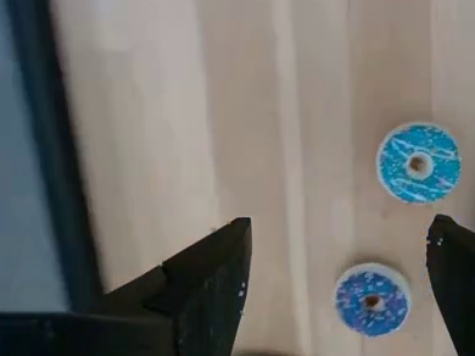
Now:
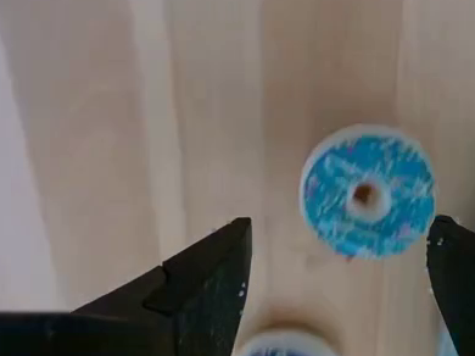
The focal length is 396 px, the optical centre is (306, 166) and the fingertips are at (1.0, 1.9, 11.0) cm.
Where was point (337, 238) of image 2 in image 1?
[401, 189]
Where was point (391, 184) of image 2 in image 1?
[432, 153]
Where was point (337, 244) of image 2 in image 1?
[401, 193]
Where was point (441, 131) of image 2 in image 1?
[462, 118]
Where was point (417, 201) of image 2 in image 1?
[448, 163]
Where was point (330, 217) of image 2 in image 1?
[396, 176]
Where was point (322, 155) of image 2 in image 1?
[389, 139]
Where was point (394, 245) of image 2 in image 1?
[437, 192]
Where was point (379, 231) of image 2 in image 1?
[426, 183]
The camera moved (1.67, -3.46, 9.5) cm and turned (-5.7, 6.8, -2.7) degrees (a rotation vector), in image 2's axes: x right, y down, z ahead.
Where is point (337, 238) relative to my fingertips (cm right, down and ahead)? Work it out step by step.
Same point in image 1: (401, 189)
Lens distortion: small
Without the rotation = (401, 189) rotated by (5.7, -6.8, 2.7) degrees = (352, 153)
Shift in y = 153 − 238 = -85 px
Pixels from centre = 153 − 166 = -13 px
Depth = (focal length × move down − pixels from centre × move ahead) / shift = (396 × (-3.46) − (-13) × 9.5) / (-85) = (-1370.16 − (-123.5)) / (-85) = -1246.66 / (-85) = 14.7 cm
Right of the camera = (x − centre x) × depth / focal length = (337 − 306) × 14.7 / 396 = 1.2 cm
Down from the camera = (y − centre y) × depth / focal length = (238 − 166) × 14.7 / 396 = 2.7 cm
From the fingertips = (right, down, depth) − fingertips = (1.2, 2.7, 14.7) − (1.0, 1.9, 11.0) = (0.2, 0.8, 3.7) cm
Would the fingertips close on that exact spot? no
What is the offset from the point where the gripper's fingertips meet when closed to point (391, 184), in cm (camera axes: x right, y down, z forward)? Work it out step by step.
Same point in image 1: (432, 153)
Lens distortion: small
Without the rotation = (432, 153) rotated by (5.7, -6.8, 2.7) degrees = (384, 119)
Shift in y = 119 − 184 = -65 px
Pixels from centre = 119 − 166 = -47 px
Depth = (focal length × move down − pixels from centre × move ahead) / shift = (396 × (-3.46) − (-47) × 9.5) / (-65) = (-1370.16 − (-446.5)) / (-65) = -923.66 / (-65) = 14.2 cm
Right of the camera = (x − centre x) × depth / focal length = (391 − 306) × 14.2 / 396 = 3.0 cm
Down from the camera = (y − centre y) × depth / focal length = (184 − 166) × 14.2 / 396 = 0.6 cm
From the fingertips = (right, down, depth) − fingertips = (3.0, 0.6, 14.2) − (1.0, 1.9, 11.0) = (2.0, -1.3, 3.2) cm
Would the fingertips close on that exact spot? no
